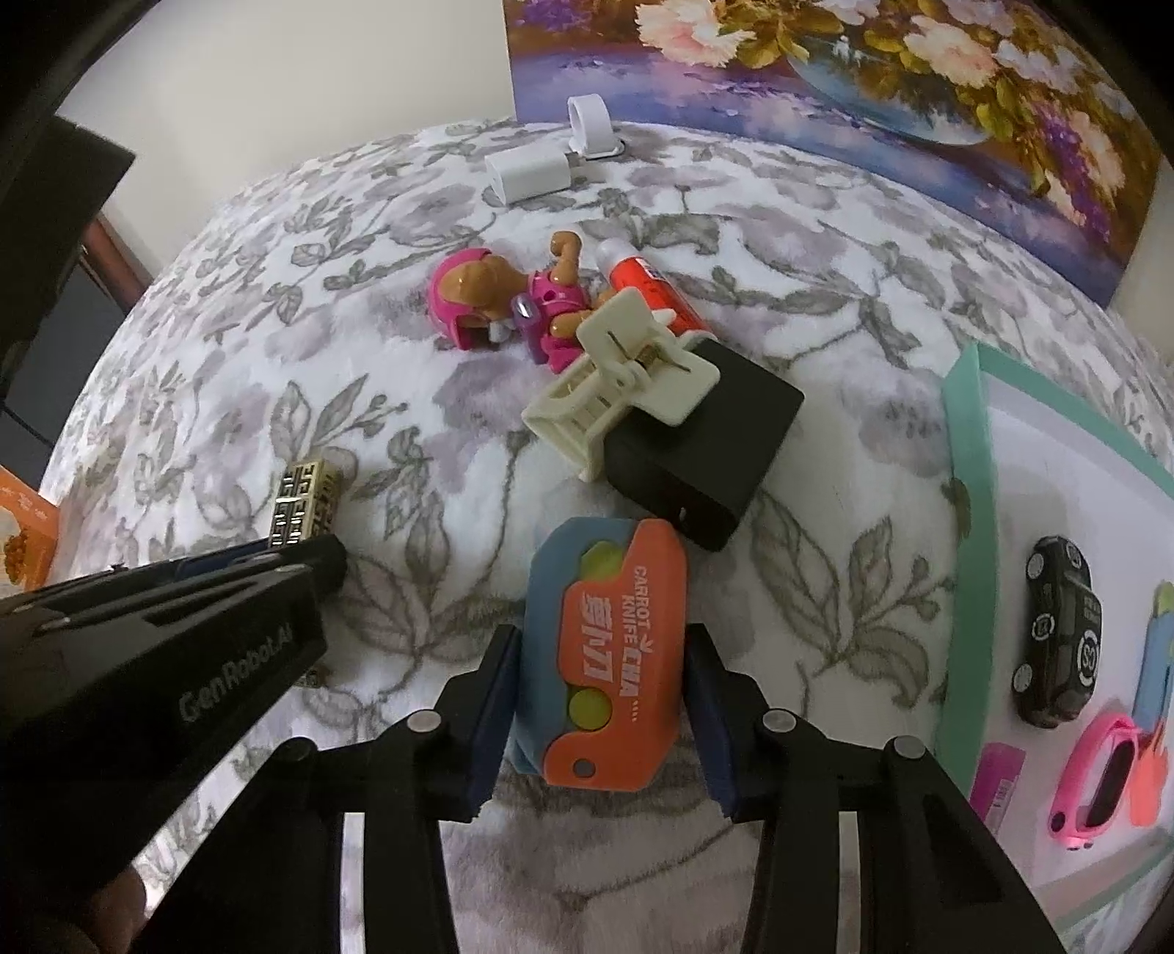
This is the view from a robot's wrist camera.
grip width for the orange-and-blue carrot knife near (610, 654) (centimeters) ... 4
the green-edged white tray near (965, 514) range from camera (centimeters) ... 12
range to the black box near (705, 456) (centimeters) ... 11
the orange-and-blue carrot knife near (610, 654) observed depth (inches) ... 4
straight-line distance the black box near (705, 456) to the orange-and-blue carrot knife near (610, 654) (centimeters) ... 6
